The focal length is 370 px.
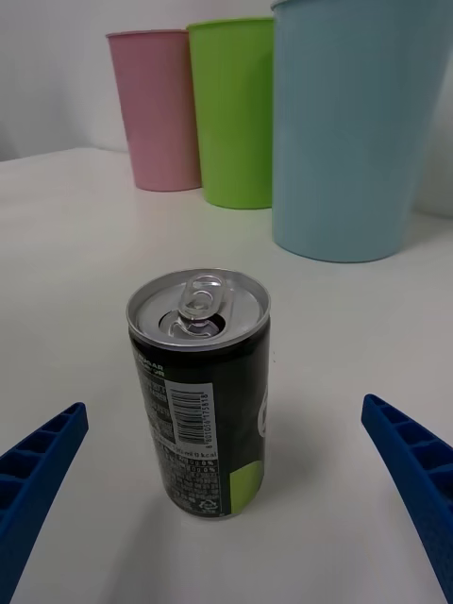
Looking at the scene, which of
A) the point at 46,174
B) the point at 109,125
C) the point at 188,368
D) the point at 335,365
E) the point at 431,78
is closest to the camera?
the point at 188,368

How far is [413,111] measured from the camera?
31.2cm

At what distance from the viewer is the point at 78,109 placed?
0.967 metres

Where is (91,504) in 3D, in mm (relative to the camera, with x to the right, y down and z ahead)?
(-64, 97, 178)

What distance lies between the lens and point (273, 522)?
0.550ft

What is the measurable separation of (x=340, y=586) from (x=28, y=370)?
22.8 cm

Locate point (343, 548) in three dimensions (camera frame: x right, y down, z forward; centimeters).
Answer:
(5.2, 10.5, 15.7)

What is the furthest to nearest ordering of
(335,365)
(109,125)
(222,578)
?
(109,125), (335,365), (222,578)

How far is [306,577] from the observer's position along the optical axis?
149mm

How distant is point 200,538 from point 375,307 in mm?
230

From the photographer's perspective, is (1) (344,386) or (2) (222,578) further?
(1) (344,386)

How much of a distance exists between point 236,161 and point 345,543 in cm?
45.6

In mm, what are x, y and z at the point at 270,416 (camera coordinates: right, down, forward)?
(28, 66, 220)

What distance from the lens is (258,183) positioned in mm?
512

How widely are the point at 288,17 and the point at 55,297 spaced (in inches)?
12.45

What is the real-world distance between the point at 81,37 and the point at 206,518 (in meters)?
1.019

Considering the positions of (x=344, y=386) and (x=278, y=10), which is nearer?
(x=344, y=386)

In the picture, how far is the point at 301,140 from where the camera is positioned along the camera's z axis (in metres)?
0.344

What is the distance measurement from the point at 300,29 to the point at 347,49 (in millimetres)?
44

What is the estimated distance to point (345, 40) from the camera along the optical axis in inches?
11.16

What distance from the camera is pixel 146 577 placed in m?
0.151

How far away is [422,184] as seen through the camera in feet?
1.609

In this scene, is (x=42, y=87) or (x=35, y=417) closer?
(x=35, y=417)
